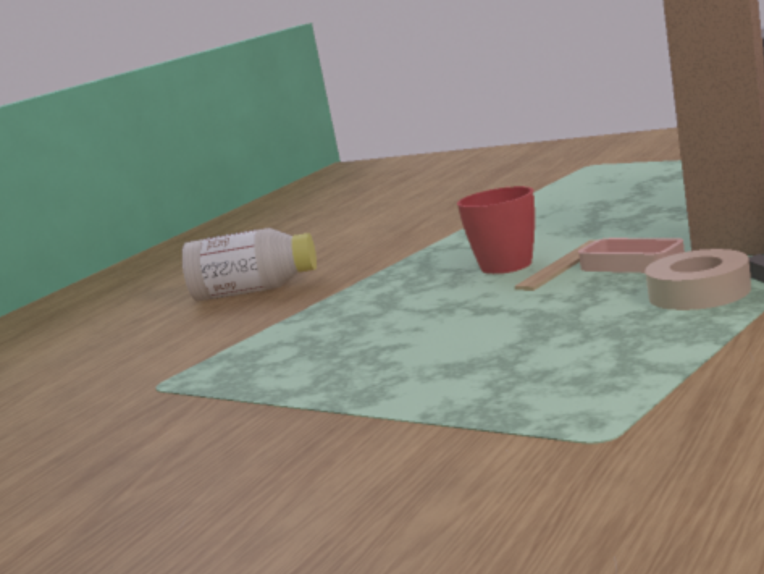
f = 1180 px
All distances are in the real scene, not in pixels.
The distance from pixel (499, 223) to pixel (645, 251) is 10.4 cm.
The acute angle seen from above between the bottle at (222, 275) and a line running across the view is 5°.
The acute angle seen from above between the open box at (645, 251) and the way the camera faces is 46°.
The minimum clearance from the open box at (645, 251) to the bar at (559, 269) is 0.9 cm.
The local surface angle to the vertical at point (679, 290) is 0°.
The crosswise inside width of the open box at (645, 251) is 3.0 cm.
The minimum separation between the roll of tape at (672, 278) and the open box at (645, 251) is 2.9 cm.
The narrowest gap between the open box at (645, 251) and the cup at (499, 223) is 4.2 cm.
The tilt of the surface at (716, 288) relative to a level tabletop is 90°.
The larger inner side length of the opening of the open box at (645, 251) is 6.2 cm.
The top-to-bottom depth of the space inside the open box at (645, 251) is 1.0 cm.
